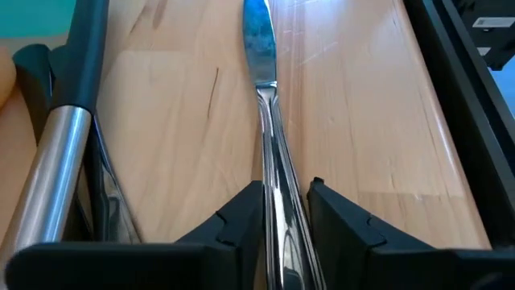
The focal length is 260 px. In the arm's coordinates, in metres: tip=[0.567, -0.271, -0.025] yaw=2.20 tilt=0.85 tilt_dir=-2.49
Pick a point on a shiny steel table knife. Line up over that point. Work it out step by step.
Shiny steel table knife: pixel (269, 138)
Where the gripper would land: (283, 193)
Error right in the picture ≈ -0.006 m
Error up in the picture ≈ 0.022 m
Picture right, in the arm's axes = (cos(yaw), sin(yaw)) = (cos(2.20), sin(2.20)) = (-0.589, 0.808)
Picture up, in the arm's axes = (-sin(yaw), cos(yaw)) = (-0.808, -0.589)
Move = error right × picture right + error up × picture up = -0.006 × (-0.589, 0.808) + 0.022 × (-0.808, -0.589) = (-0.014, -0.018) m
New position = tip + move = (0.567, -0.271) + (-0.014, -0.018) = (0.553, -0.289) m
Length of the move = √((-0.014)² + (-0.018)²) = 0.023 m
Already lined up (within 0.02 m)? 0.023 ≥ 0.02, so no
